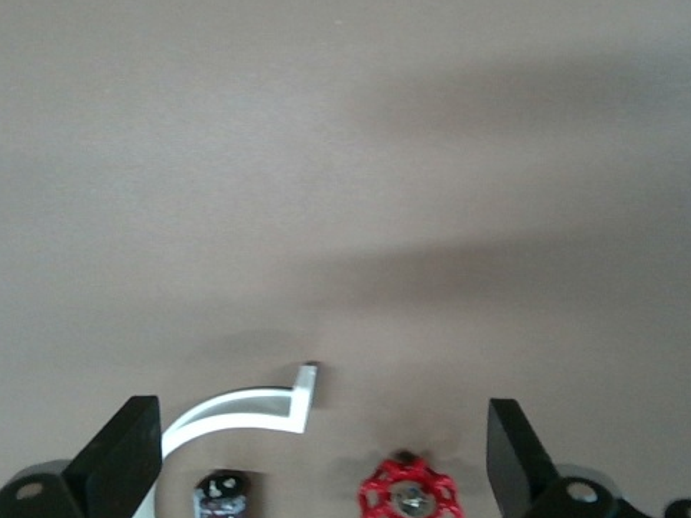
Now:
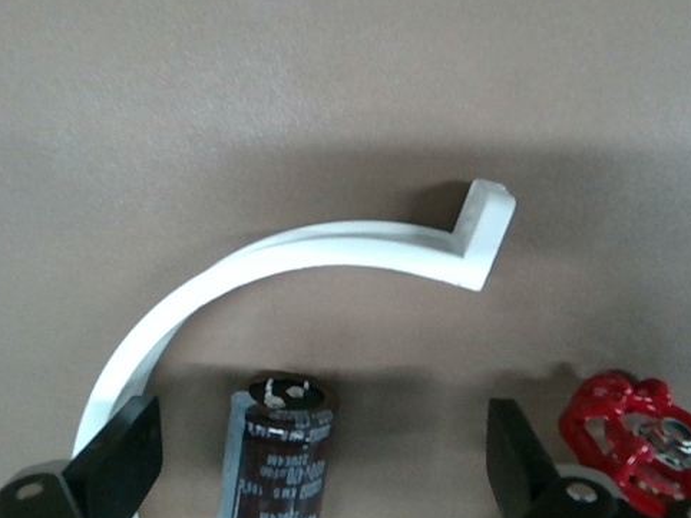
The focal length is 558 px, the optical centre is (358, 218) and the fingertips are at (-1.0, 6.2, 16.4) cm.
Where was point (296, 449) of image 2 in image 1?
out of view
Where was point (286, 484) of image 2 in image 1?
out of view
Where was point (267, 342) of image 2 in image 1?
[215, 455]
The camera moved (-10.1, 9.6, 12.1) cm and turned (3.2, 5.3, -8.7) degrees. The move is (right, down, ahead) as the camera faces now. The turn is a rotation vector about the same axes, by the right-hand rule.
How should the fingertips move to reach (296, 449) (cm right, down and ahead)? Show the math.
Same point in image 1: out of view, so can't triangulate
Depth by eye ≈ 14.6 cm
Right of the camera = (x - centre x) * depth / focal length = (296 - 358) * 14.6 / 558 = -1.6 cm
Down from the camera = (y - centre y) * depth / focal length = (449 - 218) * 14.6 / 558 = 6.0 cm
Offset = (right, down, depth) - fingertips = (-1.6, 6.0, 14.6) - (-1.0, 6.2, 16.4) = (-0.6, -0.2, -1.8) cm
Is that point where the fingertips would close? yes
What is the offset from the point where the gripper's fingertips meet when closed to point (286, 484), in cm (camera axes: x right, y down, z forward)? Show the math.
Same point in image 1: out of view, so can't triangulate
Depth by eye ≈ 14.7 cm
Right of the camera = (x - centre x) * depth / focal length = (286 - 358) * 14.7 / 558 = -1.9 cm
Down from the camera = (y - centre y) * depth / focal length = (484 - 218) * 14.7 / 558 = 7.0 cm
Offset = (right, down, depth) - fingertips = (-1.9, 7.0, 14.7) - (-1.0, 6.2, 16.4) = (-0.9, 0.8, -1.7) cm
Is that point where the fingertips would close? yes
